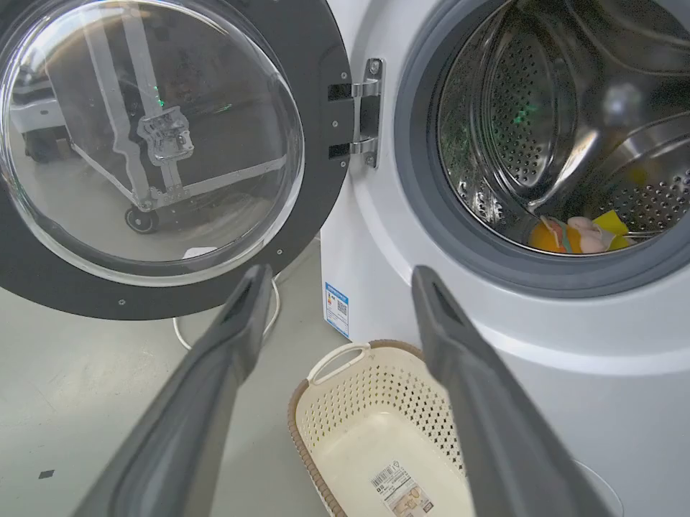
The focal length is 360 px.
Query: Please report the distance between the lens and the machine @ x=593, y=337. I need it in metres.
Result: 0.374 m.
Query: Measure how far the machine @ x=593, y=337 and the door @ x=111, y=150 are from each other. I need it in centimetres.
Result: 51.8 cm.
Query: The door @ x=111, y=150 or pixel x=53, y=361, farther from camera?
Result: Pixel x=53, y=361.
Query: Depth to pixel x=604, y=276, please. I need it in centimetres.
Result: 34.7 cm.
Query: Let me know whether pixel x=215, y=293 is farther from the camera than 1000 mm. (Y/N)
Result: N.
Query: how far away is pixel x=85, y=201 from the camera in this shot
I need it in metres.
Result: 0.324 m.
